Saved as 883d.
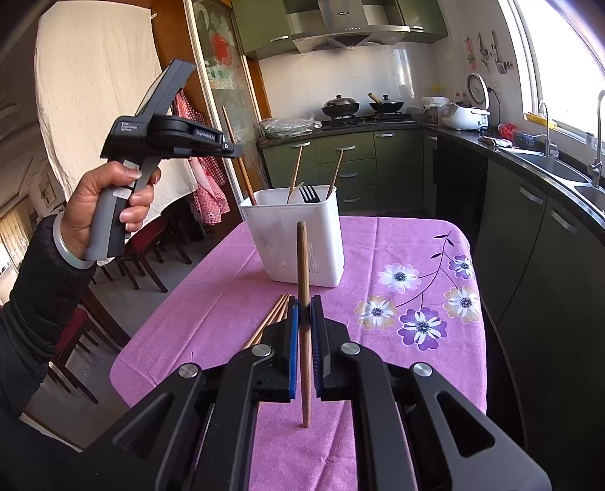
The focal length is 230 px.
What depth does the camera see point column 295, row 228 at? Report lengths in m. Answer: about 0.33 metres
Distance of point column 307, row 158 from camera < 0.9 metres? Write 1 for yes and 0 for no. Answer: 0
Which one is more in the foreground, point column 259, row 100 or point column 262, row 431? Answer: point column 262, row 431
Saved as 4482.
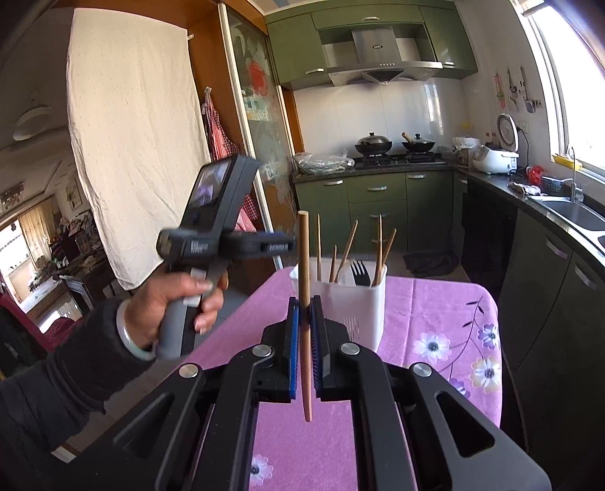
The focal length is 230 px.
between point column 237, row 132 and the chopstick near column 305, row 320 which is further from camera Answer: point column 237, row 132
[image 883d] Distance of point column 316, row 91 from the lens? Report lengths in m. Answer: about 1.83 metres
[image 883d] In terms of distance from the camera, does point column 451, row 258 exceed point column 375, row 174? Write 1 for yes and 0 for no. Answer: 0
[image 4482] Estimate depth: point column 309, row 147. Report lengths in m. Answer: about 2.16 metres
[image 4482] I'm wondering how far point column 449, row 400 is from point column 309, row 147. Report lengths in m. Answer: about 2.36 metres
